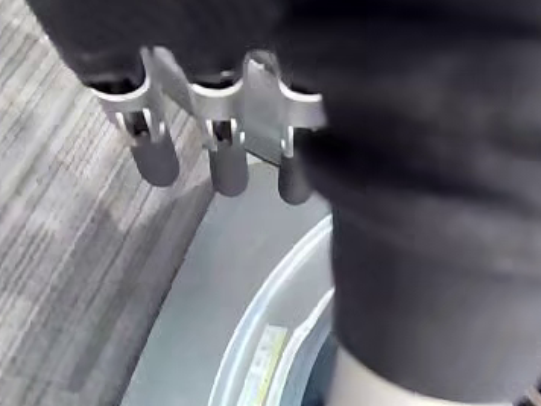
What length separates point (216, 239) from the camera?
0.57 meters

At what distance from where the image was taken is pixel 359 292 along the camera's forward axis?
0.232ft

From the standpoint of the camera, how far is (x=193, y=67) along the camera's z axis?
0.08 meters

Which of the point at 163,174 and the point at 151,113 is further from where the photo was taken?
the point at 163,174

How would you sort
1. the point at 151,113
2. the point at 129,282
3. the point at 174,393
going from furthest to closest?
the point at 129,282 > the point at 174,393 > the point at 151,113

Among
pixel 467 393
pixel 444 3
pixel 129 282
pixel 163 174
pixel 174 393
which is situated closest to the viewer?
pixel 444 3

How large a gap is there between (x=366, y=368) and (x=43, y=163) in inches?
21.11

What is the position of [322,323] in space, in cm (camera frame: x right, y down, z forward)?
(4.6, 10.6, 39.4)

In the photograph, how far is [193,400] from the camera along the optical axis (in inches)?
17.35

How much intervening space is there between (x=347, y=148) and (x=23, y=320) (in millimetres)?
533

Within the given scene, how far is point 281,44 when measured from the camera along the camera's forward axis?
0.07 metres

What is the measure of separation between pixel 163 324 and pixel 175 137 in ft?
0.84

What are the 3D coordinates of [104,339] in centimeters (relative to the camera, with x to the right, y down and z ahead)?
(-20.4, 16.8, 54.9)

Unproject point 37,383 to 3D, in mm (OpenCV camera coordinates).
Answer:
(-260, 201, 494)

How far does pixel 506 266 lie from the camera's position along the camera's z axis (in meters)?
0.06

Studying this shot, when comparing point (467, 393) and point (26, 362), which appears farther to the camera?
point (26, 362)

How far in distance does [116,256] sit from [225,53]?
540 millimetres

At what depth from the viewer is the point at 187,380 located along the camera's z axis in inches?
18.21

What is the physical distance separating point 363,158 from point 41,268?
1.752 ft

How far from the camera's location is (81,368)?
527mm

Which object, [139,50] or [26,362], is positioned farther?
[26,362]

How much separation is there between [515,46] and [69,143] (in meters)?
0.57

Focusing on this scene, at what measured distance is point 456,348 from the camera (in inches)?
2.69
